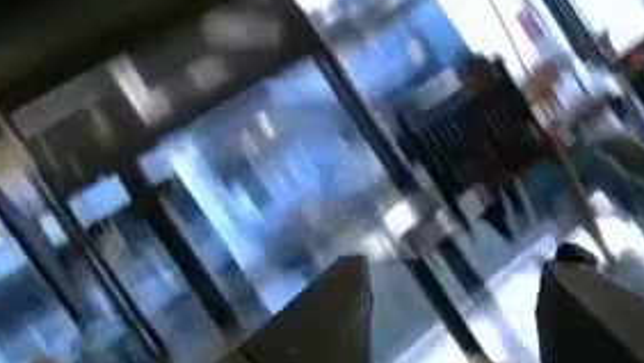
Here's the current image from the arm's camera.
the surface at (359, 179) range from camera: 12.6 feet.
depth of the surface at (55, 83): 11.9 feet.
the surface at (387, 336) distance from viewpoint: 11.5 feet.
range offset the surface at (428, 67) behind the surface at (542, 87): 2.5 feet.
the surface at (640, 133) to the surface at (202, 115) dist: 7.1 feet.
